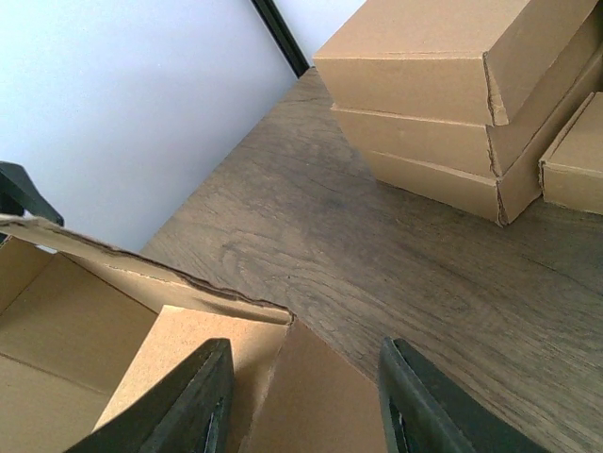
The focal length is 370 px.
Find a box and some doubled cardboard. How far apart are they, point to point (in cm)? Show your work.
Box: pixel (462, 60), depth ≈ 25.2 cm
Doubled cardboard: pixel (495, 198), depth ≈ 33.7 cm
Difference across the image ≈ 11.2 cm
Depth difference = 33.7 - 25.2 = 8.5 cm
Straight-line distance = √(difference across the image² + depth difference²) = √(11.2² + 8.5²) = 14.1 cm
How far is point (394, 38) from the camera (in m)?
0.312
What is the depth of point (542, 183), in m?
0.344
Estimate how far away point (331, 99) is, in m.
0.683
